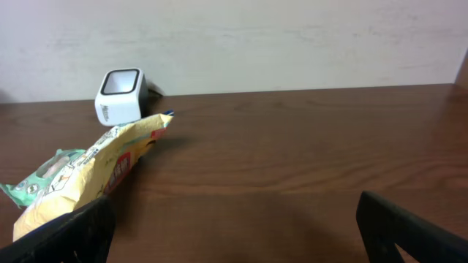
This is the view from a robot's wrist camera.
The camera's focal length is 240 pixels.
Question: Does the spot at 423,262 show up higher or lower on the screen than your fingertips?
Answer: lower

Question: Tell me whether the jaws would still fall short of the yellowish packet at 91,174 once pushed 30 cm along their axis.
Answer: no

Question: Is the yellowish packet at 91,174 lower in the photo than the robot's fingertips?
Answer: no

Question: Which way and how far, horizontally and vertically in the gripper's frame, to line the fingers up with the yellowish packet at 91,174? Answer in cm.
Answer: left: 14.6, down: 7.2

